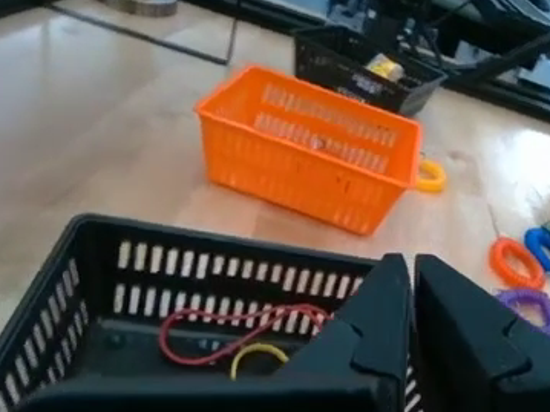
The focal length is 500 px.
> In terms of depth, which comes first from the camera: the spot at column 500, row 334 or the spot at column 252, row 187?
spot at column 500, row 334
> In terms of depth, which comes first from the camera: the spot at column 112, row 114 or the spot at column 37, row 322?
spot at column 37, row 322
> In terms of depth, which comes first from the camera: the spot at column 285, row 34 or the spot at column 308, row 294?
spot at column 308, row 294
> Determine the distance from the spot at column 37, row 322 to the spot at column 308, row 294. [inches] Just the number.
4.7
